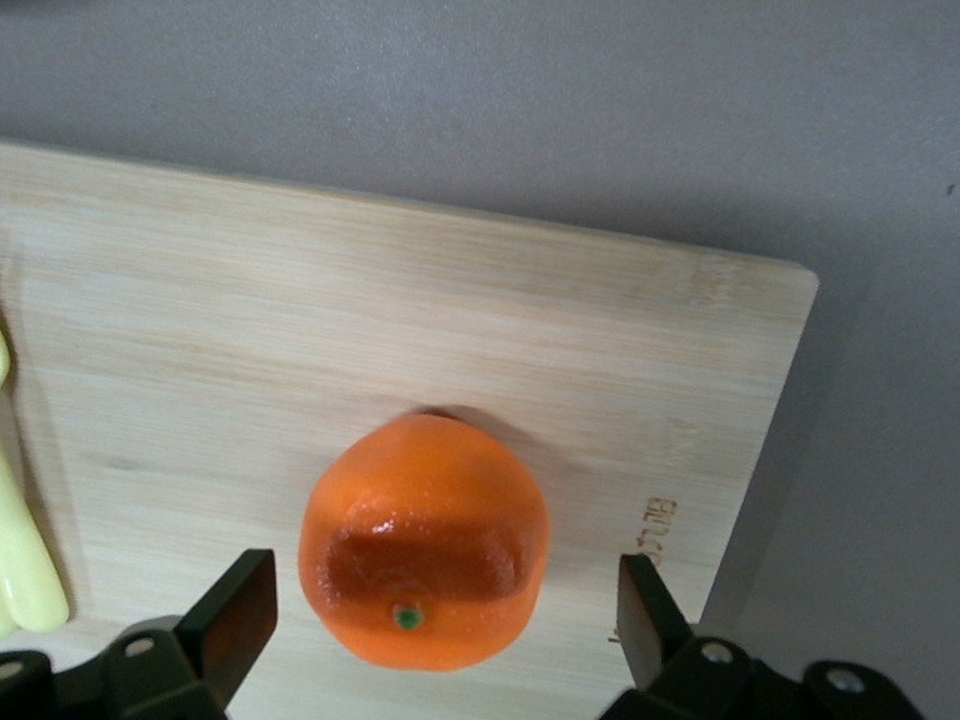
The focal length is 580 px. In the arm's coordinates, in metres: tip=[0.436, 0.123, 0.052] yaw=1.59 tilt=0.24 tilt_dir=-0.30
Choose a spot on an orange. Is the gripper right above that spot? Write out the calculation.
Orange: at (425, 539)
Spot straight below the gripper: (448, 586)
Error right in the image ≈ -0.005 m
Error up in the image ≈ 0.019 m
Image right, in the arm's axes = (cos(yaw), sin(yaw)) = (cos(1.59), sin(1.59)) = (-0.019, 1.000)
Image up, in the arm's axes = (-sin(yaw), cos(yaw)) = (-1.000, -0.019)
Move = error right · image right + error up · image up = -0.005 · (-0.019, 1.000) + 0.019 · (-1.000, -0.019) = (-0.019, -0.005) m
Goal = tip + move = (0.436, 0.123) + (-0.019, -0.005) = (0.417, 0.118) m
Distance to move = √((-0.019)² + (-0.005)²) = 0.01965 m
Lined up (within 0.02 m)? 0.01965 < 0.02, so yes
